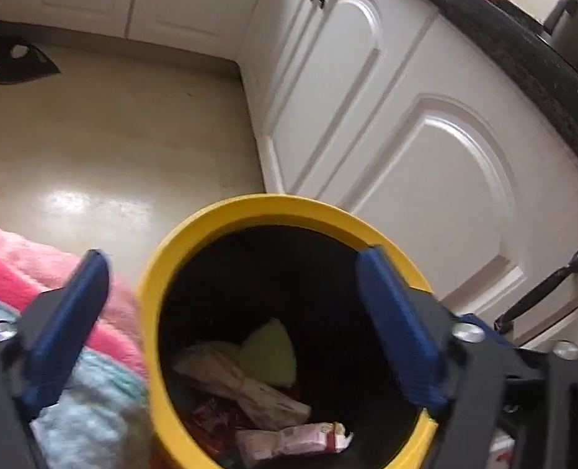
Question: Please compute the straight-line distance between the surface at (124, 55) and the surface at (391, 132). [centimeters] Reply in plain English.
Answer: The distance is about 108.4 cm.

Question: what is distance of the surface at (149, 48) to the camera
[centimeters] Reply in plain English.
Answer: I'd say 116.5 cm.

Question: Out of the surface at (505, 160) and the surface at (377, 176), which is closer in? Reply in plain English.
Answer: I'd say the surface at (505, 160).

